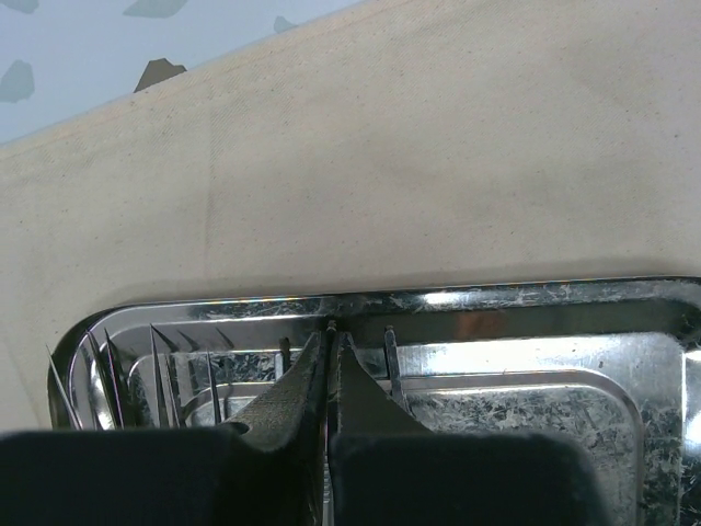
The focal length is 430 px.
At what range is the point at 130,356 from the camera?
6.01 inches

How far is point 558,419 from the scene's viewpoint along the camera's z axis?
15.2 centimetres

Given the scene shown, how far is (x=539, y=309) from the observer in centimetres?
14.5

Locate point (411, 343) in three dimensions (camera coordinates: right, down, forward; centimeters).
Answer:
(1.9, 2.7, 15.0)

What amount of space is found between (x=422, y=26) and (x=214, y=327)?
0.122m

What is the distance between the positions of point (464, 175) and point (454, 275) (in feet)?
0.109

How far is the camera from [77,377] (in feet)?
0.499

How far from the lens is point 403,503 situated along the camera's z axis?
1.19 inches

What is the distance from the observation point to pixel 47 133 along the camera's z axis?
0.484 feet

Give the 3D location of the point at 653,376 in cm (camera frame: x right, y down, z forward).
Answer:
(10.3, 3.8, 14.7)

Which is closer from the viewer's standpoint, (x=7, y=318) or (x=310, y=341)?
(x=310, y=341)

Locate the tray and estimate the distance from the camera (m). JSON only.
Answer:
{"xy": [570, 362], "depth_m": 0.148}

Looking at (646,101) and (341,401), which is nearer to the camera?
(341,401)

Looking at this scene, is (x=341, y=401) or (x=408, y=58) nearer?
(x=341, y=401)

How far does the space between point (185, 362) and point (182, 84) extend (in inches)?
3.78

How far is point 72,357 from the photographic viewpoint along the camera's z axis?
0.152 m

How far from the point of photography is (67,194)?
14.9 cm

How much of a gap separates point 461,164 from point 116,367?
140 millimetres
